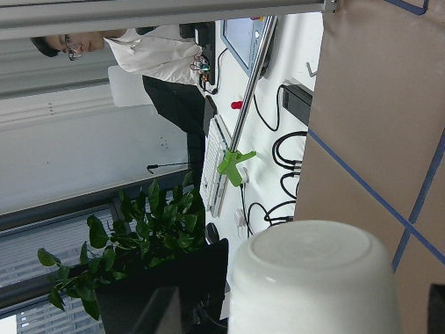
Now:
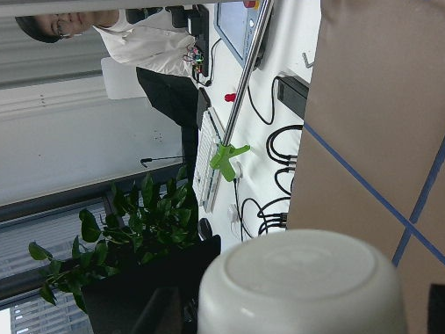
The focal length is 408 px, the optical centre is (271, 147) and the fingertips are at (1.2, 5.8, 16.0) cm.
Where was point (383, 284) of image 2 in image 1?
[376, 258]
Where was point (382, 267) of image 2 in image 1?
[375, 246]
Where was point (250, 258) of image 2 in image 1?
[271, 242]
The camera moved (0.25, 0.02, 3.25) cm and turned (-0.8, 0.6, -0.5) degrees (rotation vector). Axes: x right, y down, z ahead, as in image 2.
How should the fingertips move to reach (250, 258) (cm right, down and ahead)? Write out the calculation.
Same point in image 1: (271, 242)
Lens distortion: small
With the camera's turn undone = (271, 242) rotated by (0.8, -0.6, 0.5) degrees = (266, 236)
Shift in y = 236 - 258 = -22 px
Pixels from centre = 236 - 147 = 89 px
Depth = (focal length * move down - pixels from centre * move ahead) / shift = (408 * 0.02 - 89 * 3.25) / (-22) = (8.16 - 289.25) / (-22) = -281.09 / (-22) = 12.8 cm
Right of the camera = (x - centre x) * depth / focal length = (250 - 271) * 12.8 / 408 = -0.7 cm
Down from the camera = (y - centre y) * depth / focal length = (258 - 147) * 12.8 / 408 = 3.5 cm
Offset = (right, down, depth) - fingertips = (-0.7, 3.5, 12.8) - (1.2, 5.8, 16.0) = (-1.9, -2.3, -3.2) cm
Between the fingers? no
